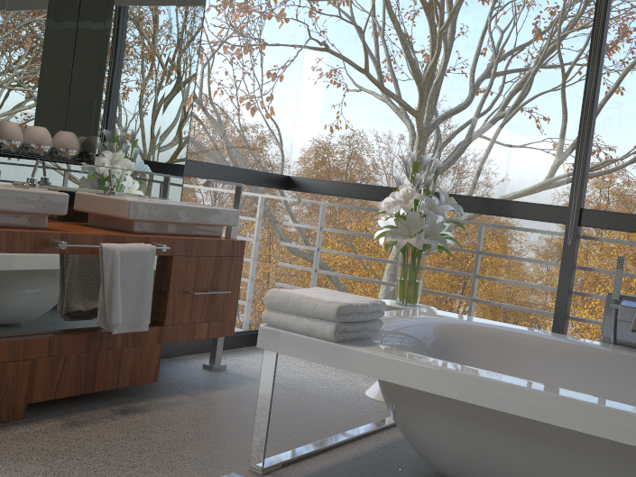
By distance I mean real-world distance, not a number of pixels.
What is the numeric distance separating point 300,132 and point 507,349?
469 cm

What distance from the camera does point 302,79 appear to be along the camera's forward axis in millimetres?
7786

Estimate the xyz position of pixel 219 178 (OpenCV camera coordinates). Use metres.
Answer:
(-0.56, -0.34, 4.51)

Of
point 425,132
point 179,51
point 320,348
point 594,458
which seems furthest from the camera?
point 425,132

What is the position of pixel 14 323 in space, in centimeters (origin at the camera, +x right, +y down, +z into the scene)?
(-113, 31, 299)

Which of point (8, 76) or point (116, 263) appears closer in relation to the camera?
point (116, 263)

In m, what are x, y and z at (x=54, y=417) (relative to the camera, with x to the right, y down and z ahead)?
(-1.01, 0.68, 3.09)

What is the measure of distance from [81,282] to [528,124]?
13.2ft

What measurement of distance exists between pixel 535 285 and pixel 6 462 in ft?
19.6

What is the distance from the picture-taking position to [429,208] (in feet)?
13.0

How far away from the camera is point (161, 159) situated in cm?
408

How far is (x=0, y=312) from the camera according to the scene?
2928 millimetres

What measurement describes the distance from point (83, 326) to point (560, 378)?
1961 mm

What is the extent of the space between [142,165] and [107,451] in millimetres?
1604

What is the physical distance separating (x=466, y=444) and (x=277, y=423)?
100 centimetres

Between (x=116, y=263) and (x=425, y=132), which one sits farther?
(x=425, y=132)

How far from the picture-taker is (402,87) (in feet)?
23.2

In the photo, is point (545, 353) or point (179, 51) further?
point (179, 51)

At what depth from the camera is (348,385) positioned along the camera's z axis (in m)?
4.25

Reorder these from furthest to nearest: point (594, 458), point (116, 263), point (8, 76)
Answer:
1. point (8, 76)
2. point (116, 263)
3. point (594, 458)

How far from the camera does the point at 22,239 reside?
290cm

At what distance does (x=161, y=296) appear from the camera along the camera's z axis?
3605mm

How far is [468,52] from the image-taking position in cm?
665
